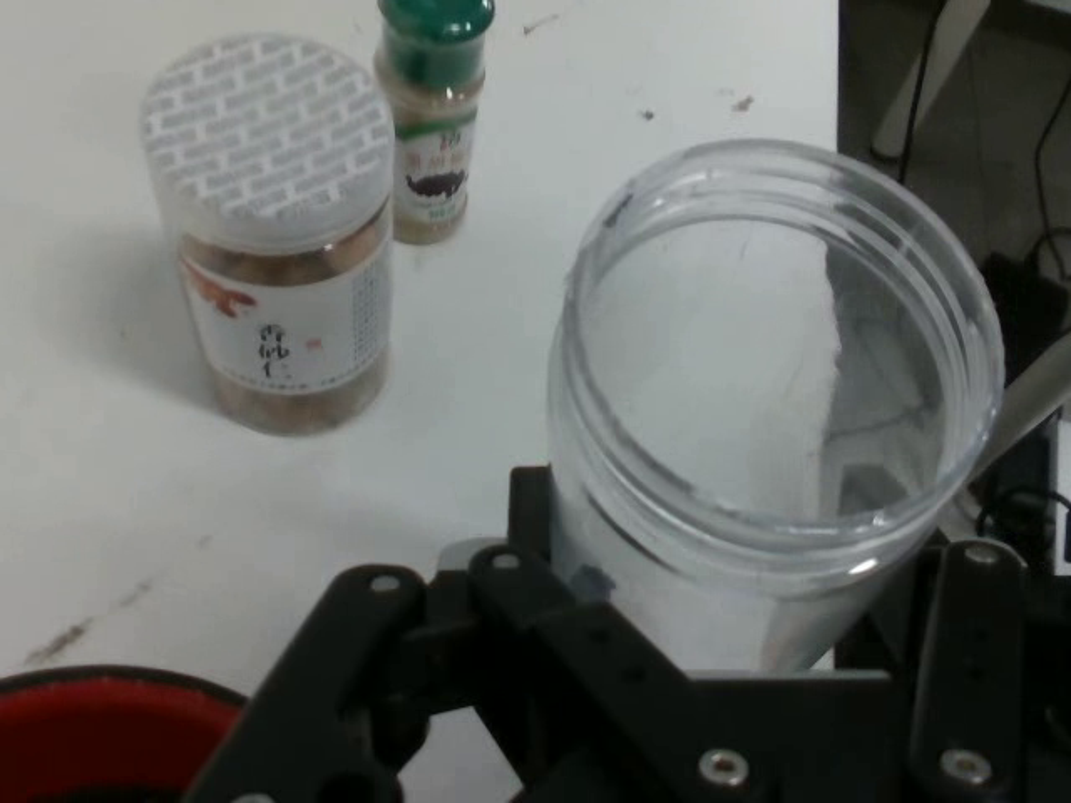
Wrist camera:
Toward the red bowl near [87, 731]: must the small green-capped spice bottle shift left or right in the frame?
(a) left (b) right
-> a
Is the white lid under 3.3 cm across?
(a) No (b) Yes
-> a
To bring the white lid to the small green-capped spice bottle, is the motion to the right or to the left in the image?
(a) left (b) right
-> b
